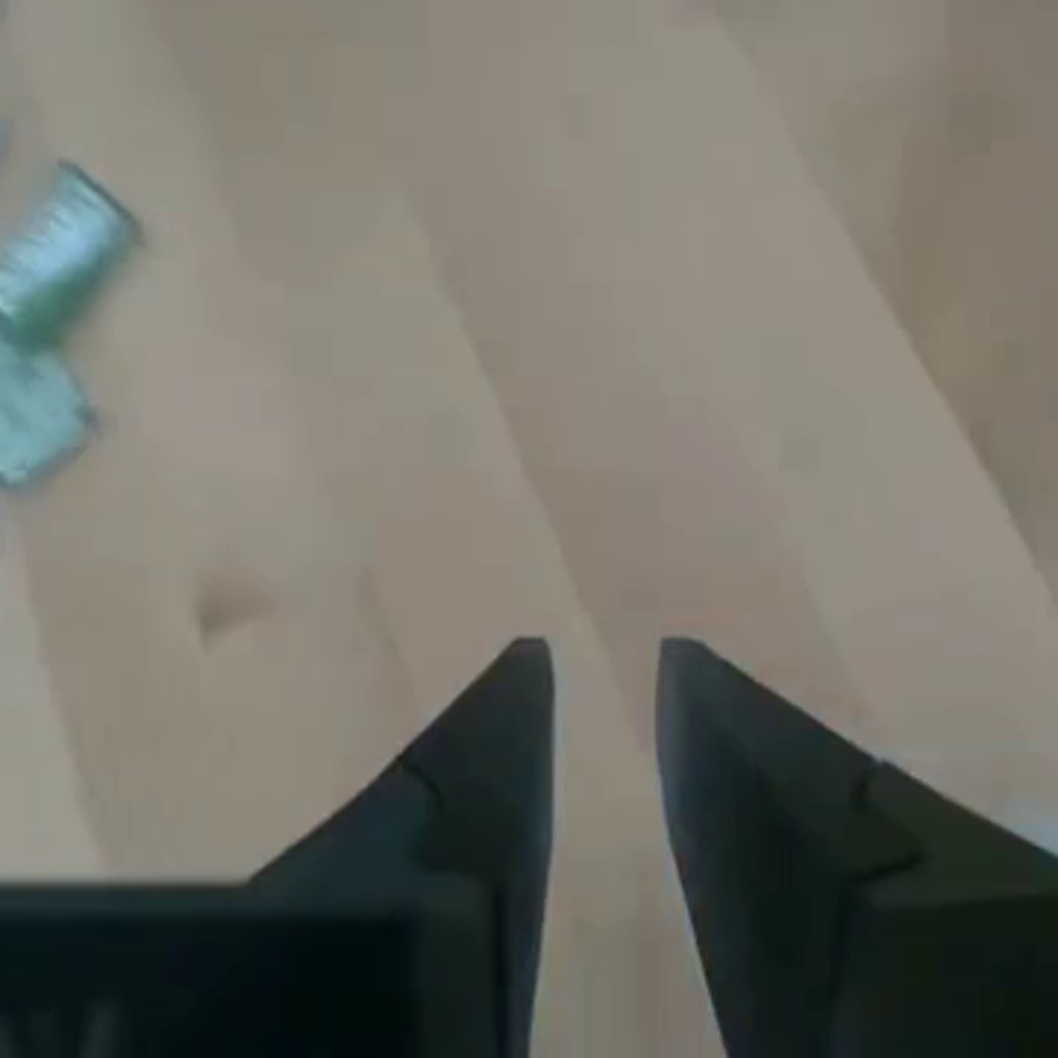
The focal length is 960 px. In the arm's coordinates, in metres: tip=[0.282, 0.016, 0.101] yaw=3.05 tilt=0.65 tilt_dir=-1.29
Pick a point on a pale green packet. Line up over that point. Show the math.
Pale green packet: pixel (33, 283)
Where the gripper would land: (697, 726)
Gap right in the picture ≈ -0.184 m
Gap up in the picture ≈ 0.127 m
Picture right, in the arm's axes = (cos(yaw), sin(yaw)) = (cos(3.05), sin(3.05)) = (-0.996, 0.091)
Picture up, in the arm's axes = (-sin(yaw), cos(yaw)) = (-0.091, -0.996)
Move = gap right × picture right + gap up × picture up = -0.184 × (-0.996, 0.091) + 0.127 × (-0.091, -0.996) = (0.172, -0.143) m
Goal = tip + move = (0.282, 0.016) + (0.172, -0.143) = (0.454, -0.127) m
Distance to move = √(0.172² + (-0.143)²) = 0.224 m
Lined up before moving (within 0.02 m)? 0.224 ≥ 0.02, so no
